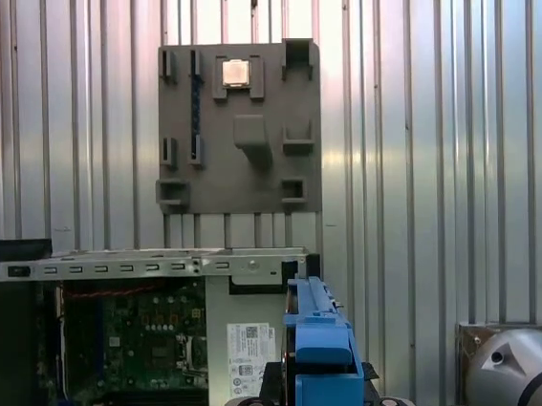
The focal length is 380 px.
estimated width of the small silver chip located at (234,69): 0.033 m
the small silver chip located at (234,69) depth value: 0.474 m
